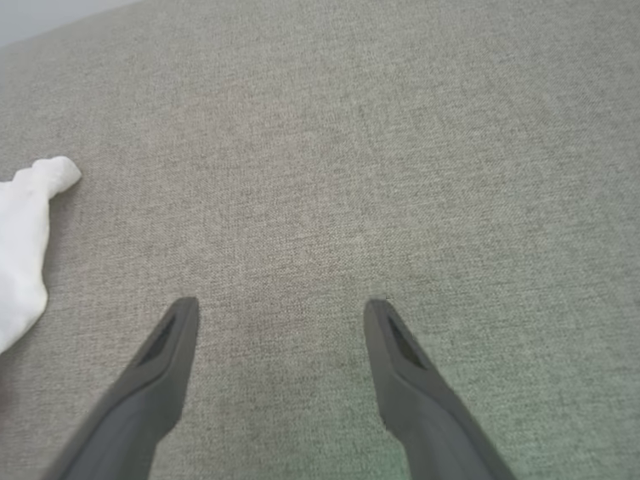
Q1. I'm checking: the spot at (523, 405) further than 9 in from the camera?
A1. No.

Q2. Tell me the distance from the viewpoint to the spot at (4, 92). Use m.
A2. About 0.247 m.

